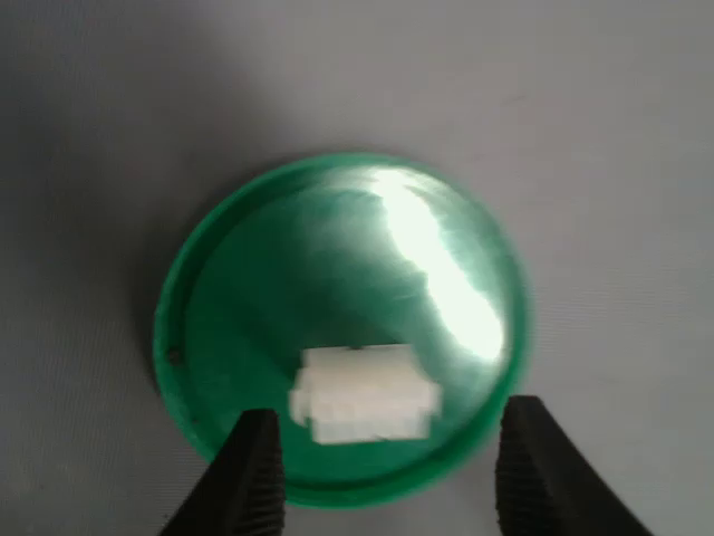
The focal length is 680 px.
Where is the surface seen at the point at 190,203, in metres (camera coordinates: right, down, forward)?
(-0.038, -0.014, 0.154)

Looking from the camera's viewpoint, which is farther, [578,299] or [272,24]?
[578,299]

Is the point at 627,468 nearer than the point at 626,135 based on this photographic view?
No

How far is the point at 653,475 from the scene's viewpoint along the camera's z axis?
191mm

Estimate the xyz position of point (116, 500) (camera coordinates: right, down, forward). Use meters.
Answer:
(-0.062, 0.060, 0.175)

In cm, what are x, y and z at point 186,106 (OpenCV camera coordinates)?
(-3.7, -3.5, 14.8)

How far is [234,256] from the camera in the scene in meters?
0.156

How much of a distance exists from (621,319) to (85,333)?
0.436 feet

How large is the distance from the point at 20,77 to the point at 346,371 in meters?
0.093

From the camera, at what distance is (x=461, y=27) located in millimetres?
149

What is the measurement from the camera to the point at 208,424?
0.167m

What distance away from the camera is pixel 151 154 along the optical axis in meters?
0.150

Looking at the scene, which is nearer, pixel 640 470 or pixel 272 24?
pixel 272 24

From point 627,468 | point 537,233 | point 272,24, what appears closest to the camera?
point 272,24

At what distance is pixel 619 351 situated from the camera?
17.8 centimetres

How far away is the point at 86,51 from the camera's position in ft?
0.467

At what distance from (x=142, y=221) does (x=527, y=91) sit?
92mm

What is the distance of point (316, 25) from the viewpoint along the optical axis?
0.146 meters

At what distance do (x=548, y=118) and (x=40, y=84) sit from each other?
11.1 cm

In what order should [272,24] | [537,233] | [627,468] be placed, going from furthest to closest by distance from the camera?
1. [627,468]
2. [537,233]
3. [272,24]

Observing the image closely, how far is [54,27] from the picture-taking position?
0.460ft

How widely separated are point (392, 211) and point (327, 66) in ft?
0.116

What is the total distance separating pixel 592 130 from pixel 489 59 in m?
0.030
